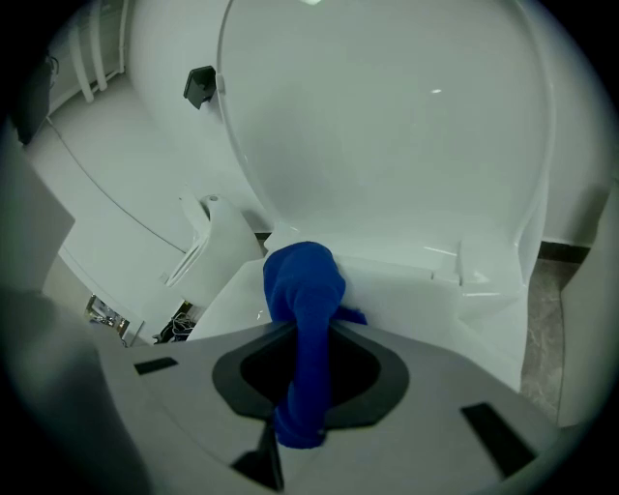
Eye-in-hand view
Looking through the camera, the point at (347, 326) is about 3.4 inches away.
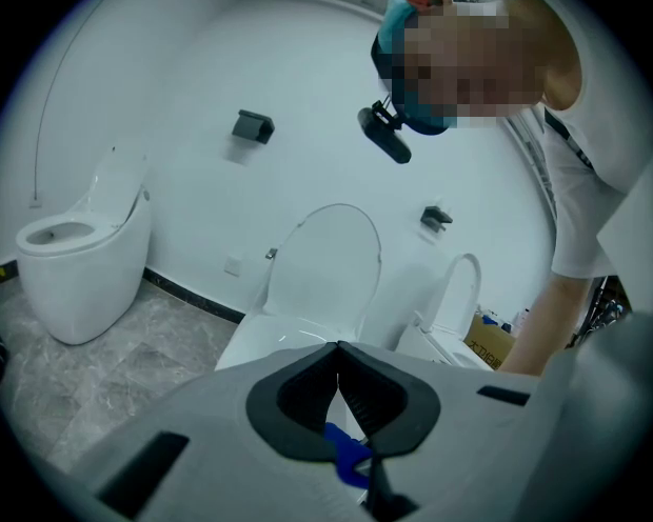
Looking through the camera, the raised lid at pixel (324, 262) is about 19.9 inches away.
